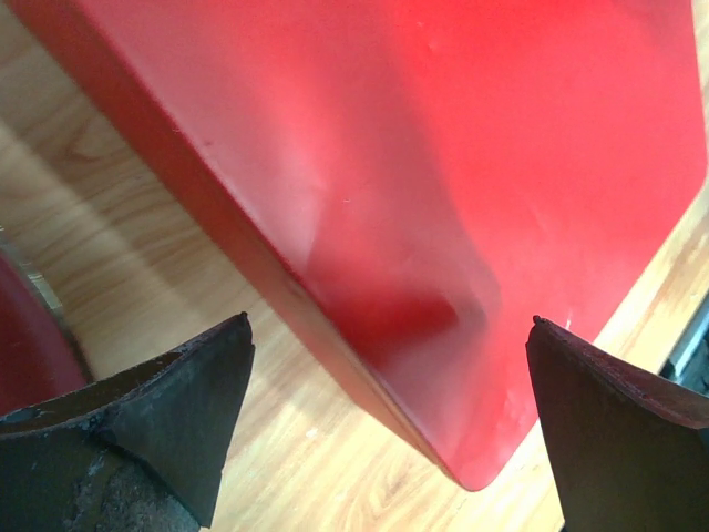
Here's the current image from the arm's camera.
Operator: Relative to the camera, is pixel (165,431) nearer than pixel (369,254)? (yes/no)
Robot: yes
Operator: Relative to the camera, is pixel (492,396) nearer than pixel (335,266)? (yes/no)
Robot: no
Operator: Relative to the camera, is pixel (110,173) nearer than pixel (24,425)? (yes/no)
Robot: no
